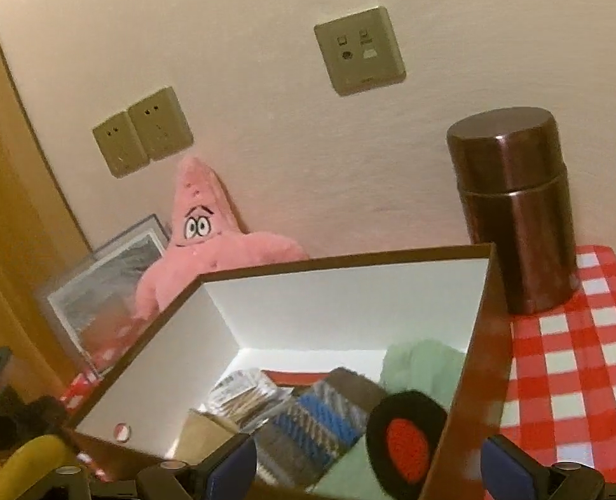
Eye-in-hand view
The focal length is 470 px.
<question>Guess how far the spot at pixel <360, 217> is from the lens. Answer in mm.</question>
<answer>Depth: 612 millimeters.</answer>
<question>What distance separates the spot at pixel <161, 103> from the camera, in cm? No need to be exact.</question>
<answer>Close to 62 centimeters.</answer>
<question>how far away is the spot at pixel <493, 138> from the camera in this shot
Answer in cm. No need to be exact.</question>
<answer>Around 39 centimeters.</answer>
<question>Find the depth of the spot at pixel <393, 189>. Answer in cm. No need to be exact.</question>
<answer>It's 58 centimeters away.</answer>
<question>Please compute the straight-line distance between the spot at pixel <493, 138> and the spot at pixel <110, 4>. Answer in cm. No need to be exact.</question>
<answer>Around 54 centimeters, point to point.</answer>
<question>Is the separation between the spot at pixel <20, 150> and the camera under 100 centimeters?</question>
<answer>Yes</answer>
